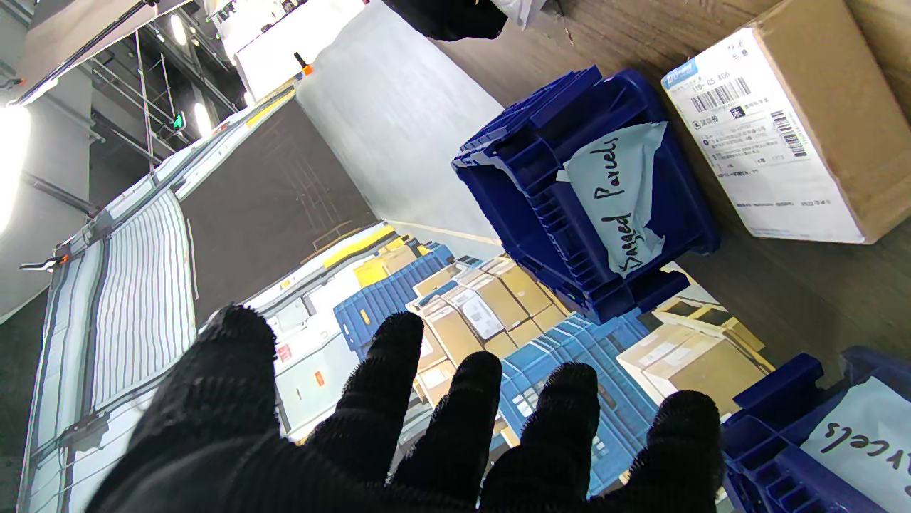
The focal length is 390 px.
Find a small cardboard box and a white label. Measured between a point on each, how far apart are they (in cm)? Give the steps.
Small cardboard box: at (783, 97), depth: about 19.2 cm
White label: at (726, 91), depth: about 21.8 cm
Difference in the image plane: about 1.7 cm
Depth difference = 21.8 - 19.2 = 2.6 cm
Total distance = sqrt(difference in the image plane^2 + depth difference^2) = sqrt(1.7^2 + 2.6^2) = 3.1 cm
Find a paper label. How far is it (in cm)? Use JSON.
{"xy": [858, 442], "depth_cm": 24.7}
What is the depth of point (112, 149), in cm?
312.7
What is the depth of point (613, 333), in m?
0.534
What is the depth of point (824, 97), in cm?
18.7
